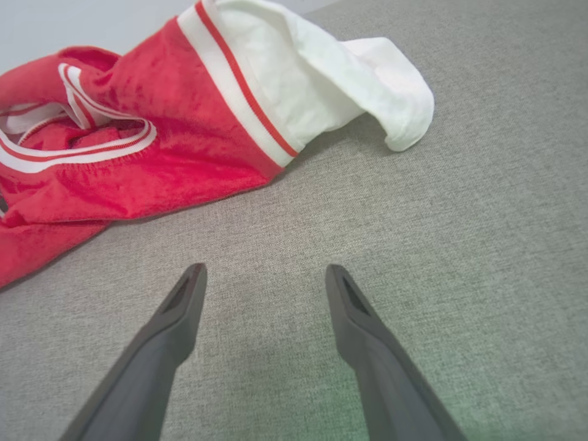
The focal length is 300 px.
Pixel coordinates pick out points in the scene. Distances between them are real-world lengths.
est. distance point (256, 22) to point (584, 127): 6.7 in
farther item, point (117, 125) vs point (34, 401): Point (117, 125)
farther one between point (229, 424) and point (231, 211): Point (231, 211)
point (584, 127) distance to camera: 6.3 in
depth offset point (20, 174) relative to point (256, 22): 1.7 in
estimated 3D distance, point (231, 211) to point (20, 174): 5.4 in
